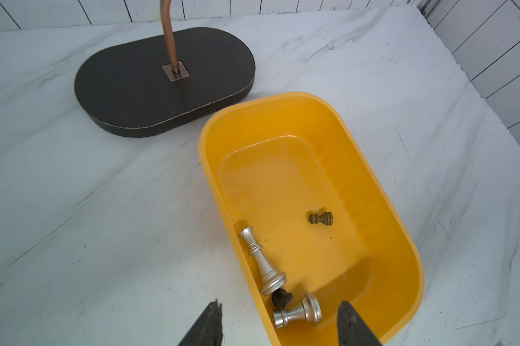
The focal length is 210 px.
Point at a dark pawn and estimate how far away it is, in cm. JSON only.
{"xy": [320, 219], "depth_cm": 25.6}
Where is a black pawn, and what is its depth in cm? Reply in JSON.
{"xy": [281, 296], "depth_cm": 20.9}
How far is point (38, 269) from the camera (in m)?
0.188
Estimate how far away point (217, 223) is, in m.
0.236
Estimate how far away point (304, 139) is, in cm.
29.2
